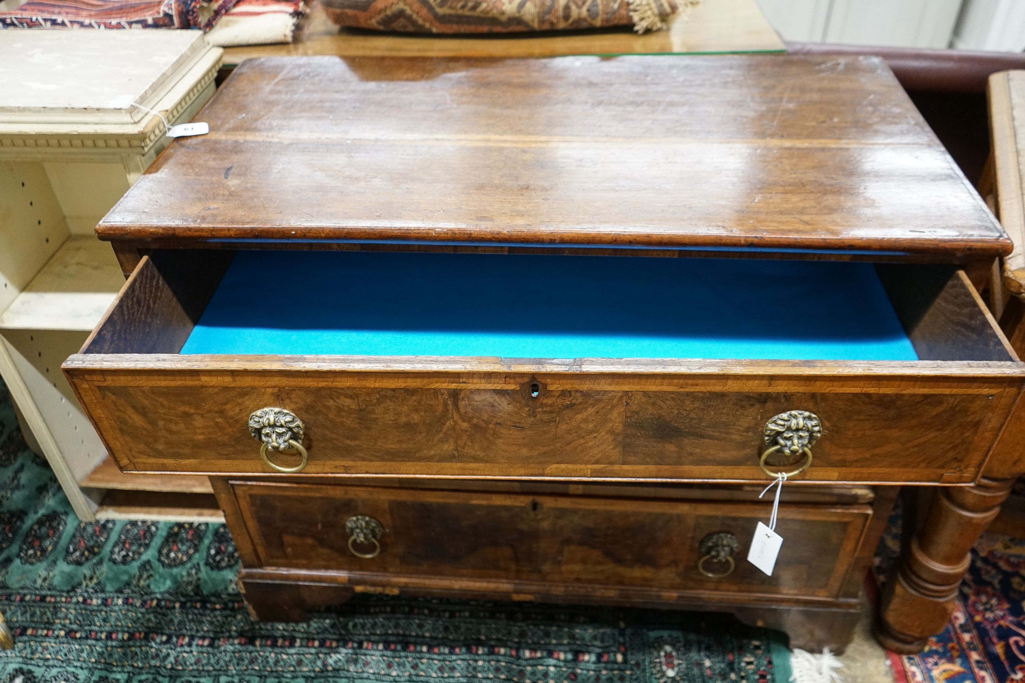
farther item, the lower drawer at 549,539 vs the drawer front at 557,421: lower drawer
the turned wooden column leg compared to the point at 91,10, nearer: turned wooden column leg
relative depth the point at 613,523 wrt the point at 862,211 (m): 0.20
